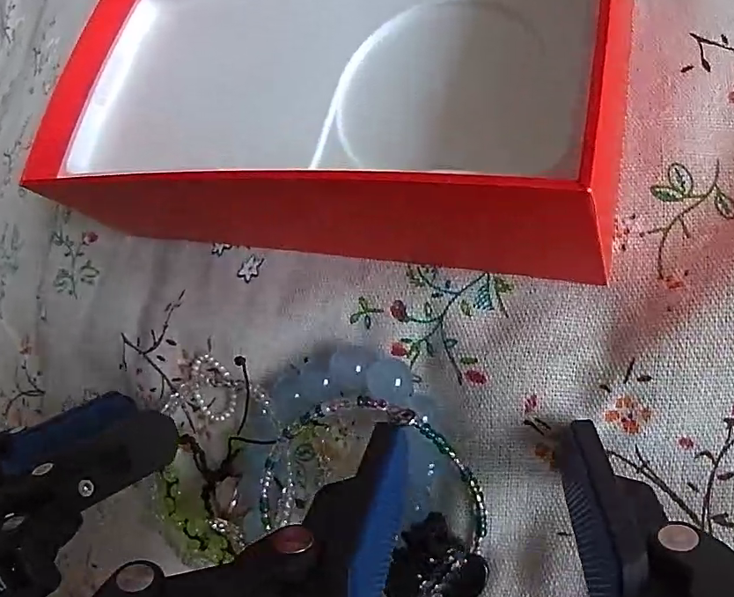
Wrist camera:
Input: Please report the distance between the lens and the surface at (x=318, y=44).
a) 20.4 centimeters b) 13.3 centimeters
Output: b
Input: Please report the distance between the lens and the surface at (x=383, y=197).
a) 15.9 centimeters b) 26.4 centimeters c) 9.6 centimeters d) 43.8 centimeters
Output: c
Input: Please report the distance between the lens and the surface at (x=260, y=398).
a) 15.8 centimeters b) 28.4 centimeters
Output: a
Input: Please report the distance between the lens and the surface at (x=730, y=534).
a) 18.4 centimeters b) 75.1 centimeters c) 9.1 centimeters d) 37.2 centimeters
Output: c
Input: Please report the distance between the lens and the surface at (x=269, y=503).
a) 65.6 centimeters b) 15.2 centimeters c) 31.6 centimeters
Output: b
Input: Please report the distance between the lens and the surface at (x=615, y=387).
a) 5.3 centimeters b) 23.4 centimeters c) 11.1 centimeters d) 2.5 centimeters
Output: c
